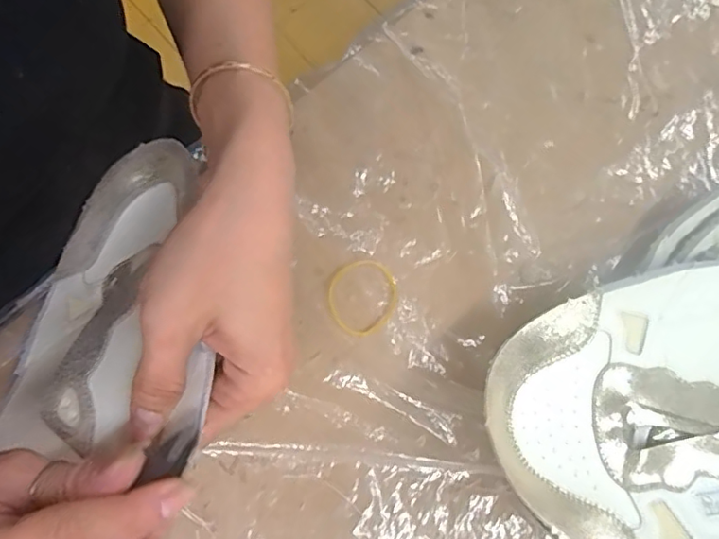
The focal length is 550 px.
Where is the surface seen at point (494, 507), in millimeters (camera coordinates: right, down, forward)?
(79, 139, 323)

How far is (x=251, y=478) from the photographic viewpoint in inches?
12.94

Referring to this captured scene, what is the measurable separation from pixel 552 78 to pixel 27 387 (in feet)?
1.272

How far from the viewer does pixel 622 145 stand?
0.369m

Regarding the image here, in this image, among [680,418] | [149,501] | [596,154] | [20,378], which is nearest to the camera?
[149,501]

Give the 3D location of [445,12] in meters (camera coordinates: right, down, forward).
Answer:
(0.062, -0.185, 0.398)

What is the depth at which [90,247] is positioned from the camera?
334 millimetres

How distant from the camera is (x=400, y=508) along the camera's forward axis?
325 mm

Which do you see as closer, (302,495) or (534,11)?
(302,495)

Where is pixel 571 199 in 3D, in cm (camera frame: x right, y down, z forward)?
(14.0, -4.6, 36.4)

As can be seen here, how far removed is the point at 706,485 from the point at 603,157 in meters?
0.205

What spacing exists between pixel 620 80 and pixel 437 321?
0.699ft

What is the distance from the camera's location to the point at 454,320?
349mm

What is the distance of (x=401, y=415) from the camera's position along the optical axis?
32.6cm

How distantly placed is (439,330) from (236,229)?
176 millimetres

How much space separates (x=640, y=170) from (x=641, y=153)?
0.45 inches

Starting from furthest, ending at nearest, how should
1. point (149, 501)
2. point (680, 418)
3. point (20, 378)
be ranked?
point (20, 378) > point (680, 418) > point (149, 501)

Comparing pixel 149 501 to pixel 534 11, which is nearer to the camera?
pixel 149 501

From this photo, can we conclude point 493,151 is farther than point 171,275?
Yes

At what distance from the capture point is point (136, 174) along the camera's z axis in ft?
1.080

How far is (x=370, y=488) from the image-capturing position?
1.072ft

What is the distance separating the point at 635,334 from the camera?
0.969ft

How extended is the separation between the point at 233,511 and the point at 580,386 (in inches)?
8.24
